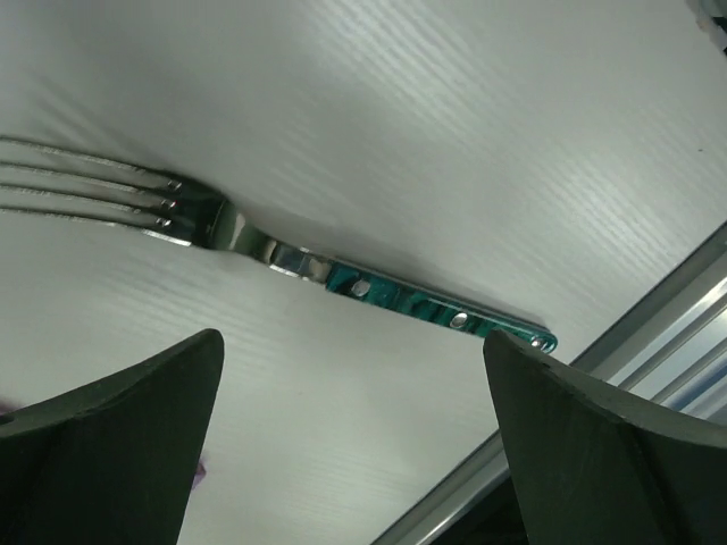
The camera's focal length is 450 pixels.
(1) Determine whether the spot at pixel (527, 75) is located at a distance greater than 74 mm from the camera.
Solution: yes
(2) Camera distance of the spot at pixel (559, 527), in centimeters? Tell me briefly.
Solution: The spot at pixel (559, 527) lies at roughly 9.5 cm from the camera.
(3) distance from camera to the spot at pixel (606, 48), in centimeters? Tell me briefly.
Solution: The range from the camera to the spot at pixel (606, 48) is 14.5 cm.
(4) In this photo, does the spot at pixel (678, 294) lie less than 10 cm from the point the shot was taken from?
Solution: no
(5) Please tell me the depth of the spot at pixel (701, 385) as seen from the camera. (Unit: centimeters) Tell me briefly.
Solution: The camera is separated from the spot at pixel (701, 385) by 25.0 cm.
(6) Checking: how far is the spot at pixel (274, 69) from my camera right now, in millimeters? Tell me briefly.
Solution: Along the camera's viewing axis, the spot at pixel (274, 69) is 130 mm out.
